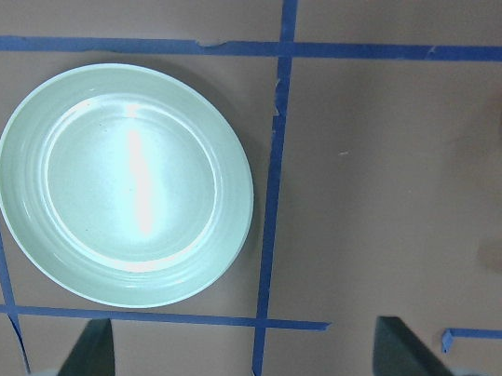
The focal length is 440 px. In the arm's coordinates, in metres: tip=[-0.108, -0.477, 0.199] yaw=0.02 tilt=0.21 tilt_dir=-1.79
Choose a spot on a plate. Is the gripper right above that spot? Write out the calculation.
Plate: at (126, 191)
Spot straight below the gripper: (243, 178)
Offset right in the picture ≈ -0.093 m
Offset up in the picture ≈ -0.015 m
Picture right, in the arm's axes = (cos(yaw), sin(yaw)) = (cos(0.02), sin(0.02)) = (1.000, 0.020)
Picture up, in the arm's axes = (-sin(yaw), cos(yaw)) = (-0.020, 1.000)
Move = offset right × picture right + offset up × picture up = -0.093 × (1.000, 0.020) + (-0.015) × (-0.020, 1.000) = (-0.093, -0.017) m
Target = tip + move = (-0.108, -0.477) + (-0.093, -0.017) = (-0.201, -0.494) m
Distance to move = √((-0.093)² + (-0.017)²) = 0.095 m
Lined up (within 0.02 m)? 0.095 ≥ 0.02, so no
